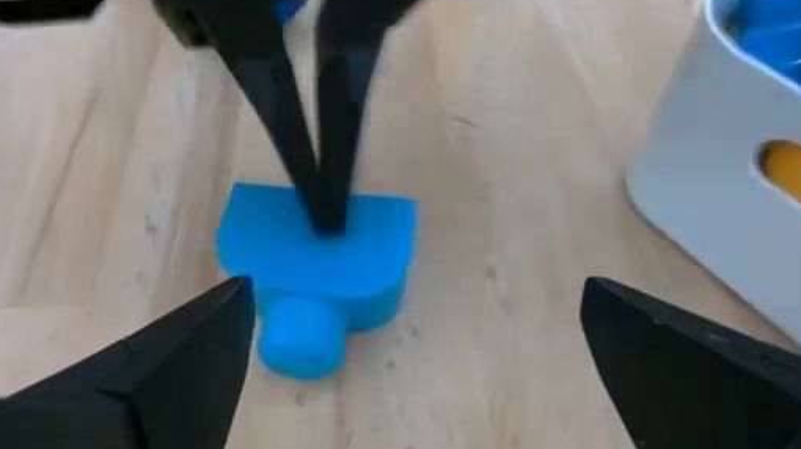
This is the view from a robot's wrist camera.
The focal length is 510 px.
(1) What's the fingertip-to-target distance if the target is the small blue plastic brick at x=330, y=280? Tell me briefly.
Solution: The distance separating the small blue plastic brick at x=330, y=280 from the fingertips is 0.052 meters.
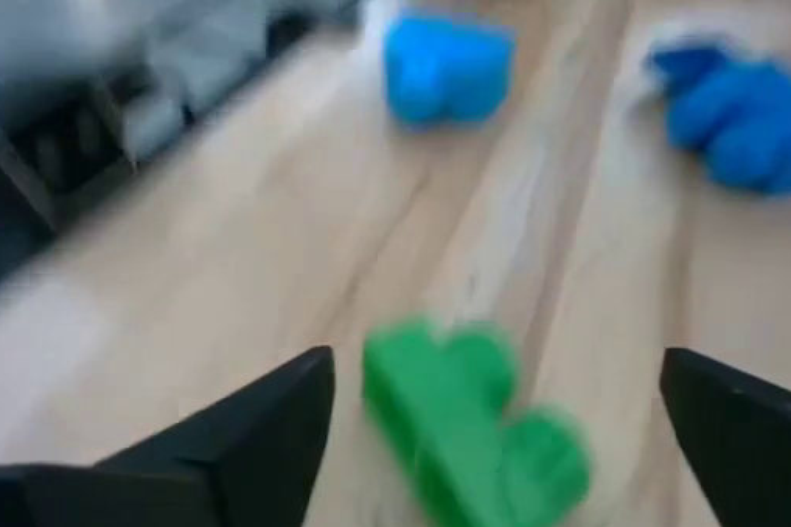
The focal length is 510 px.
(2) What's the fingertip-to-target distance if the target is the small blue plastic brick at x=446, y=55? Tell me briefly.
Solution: The distance separating the small blue plastic brick at x=446, y=55 from the fingertips is 0.185 meters.
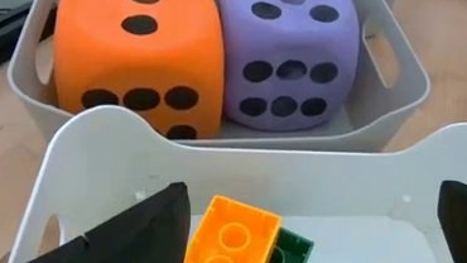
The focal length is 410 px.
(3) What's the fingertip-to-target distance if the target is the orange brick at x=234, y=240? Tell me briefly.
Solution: The distance separating the orange brick at x=234, y=240 from the fingertips is 0.071 meters.
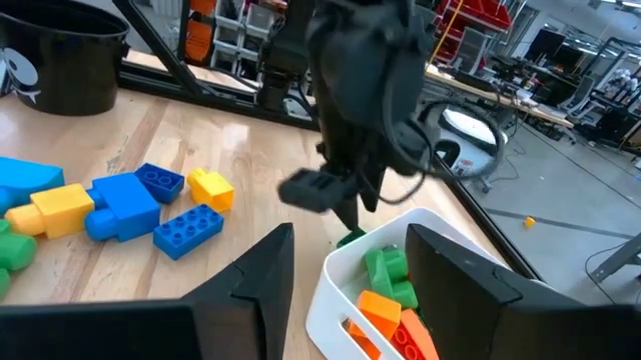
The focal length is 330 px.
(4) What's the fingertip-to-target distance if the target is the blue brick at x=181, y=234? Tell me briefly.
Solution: The distance separating the blue brick at x=181, y=234 from the fingertips is 0.253 meters.
